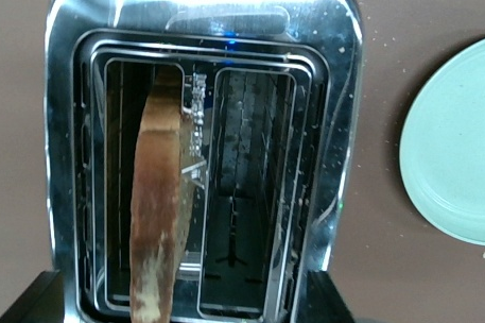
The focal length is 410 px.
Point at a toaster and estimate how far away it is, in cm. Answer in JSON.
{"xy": [253, 20], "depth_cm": 18.0}
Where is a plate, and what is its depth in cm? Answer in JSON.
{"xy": [474, 140], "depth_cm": 37.0}
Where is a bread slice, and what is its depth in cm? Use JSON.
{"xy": [160, 193], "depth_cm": 16.1}
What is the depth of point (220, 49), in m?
0.184
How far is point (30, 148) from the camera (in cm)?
40.3
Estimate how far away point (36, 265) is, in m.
0.441
